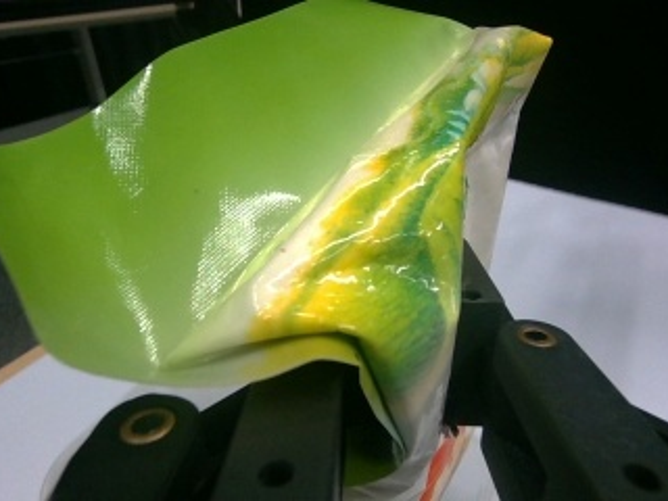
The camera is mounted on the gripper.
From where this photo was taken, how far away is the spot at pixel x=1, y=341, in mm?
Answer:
1287 mm.
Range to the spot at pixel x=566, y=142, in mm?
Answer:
788 mm or so.
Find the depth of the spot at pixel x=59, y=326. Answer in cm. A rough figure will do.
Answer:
That's 9 cm.
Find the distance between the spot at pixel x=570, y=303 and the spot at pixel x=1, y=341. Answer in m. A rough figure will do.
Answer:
approx 1.45 m
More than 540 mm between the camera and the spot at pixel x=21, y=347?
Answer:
yes
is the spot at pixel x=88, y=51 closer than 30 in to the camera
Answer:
no
